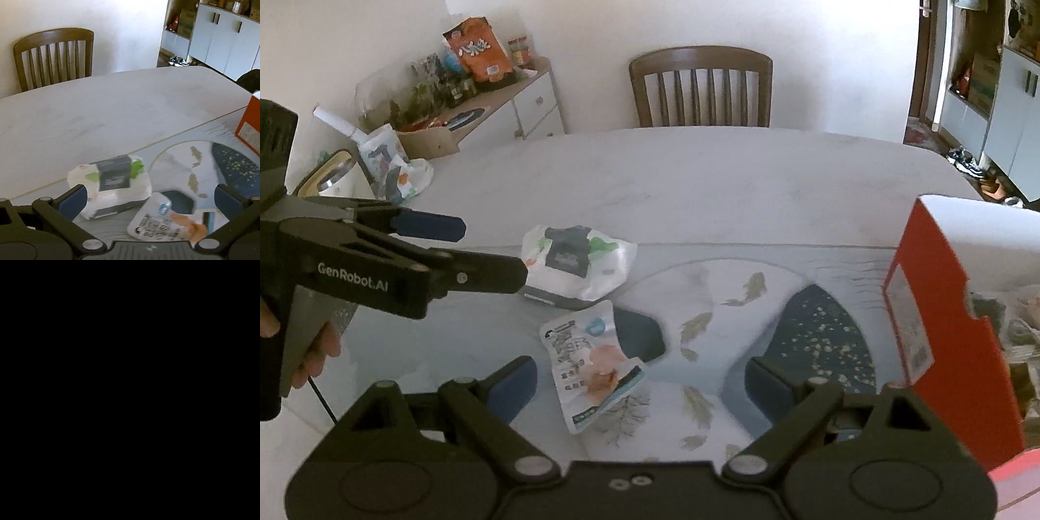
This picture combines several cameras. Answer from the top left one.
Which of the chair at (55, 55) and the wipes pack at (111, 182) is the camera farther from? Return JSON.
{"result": "chair"}
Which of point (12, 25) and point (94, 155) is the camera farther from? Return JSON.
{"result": "point (12, 25)"}
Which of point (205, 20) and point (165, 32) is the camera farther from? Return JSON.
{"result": "point (165, 32)"}
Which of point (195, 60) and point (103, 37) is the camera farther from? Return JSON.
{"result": "point (195, 60)"}
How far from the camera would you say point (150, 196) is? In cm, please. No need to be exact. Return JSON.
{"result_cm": 26}
